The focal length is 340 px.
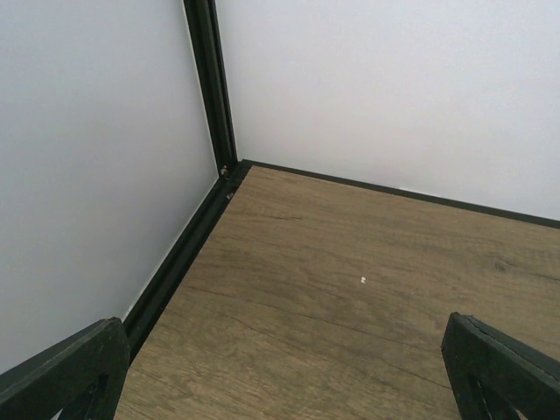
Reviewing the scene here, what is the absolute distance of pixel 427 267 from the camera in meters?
0.434

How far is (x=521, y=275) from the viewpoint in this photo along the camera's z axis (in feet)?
1.387

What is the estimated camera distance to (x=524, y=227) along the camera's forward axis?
1.558ft

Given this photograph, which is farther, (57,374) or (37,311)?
(37,311)

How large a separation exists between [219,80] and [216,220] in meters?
0.204

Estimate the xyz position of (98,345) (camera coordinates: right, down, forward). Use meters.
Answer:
(-0.044, 0.032, 0.081)

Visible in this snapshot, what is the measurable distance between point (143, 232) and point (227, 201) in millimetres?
138

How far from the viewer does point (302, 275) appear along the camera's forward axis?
16.94 inches

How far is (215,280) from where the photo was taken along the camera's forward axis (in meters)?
0.428

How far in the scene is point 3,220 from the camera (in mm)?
270

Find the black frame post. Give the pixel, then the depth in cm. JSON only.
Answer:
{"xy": [210, 87], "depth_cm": 50.6}

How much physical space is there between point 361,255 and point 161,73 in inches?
13.41

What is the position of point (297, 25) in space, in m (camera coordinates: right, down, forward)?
(0.018, -0.235, 0.427)

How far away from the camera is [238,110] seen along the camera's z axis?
0.549 metres

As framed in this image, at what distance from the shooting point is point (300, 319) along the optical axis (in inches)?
15.34

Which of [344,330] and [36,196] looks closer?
[36,196]

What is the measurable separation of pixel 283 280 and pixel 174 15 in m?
0.353

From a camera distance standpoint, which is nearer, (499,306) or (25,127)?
(25,127)
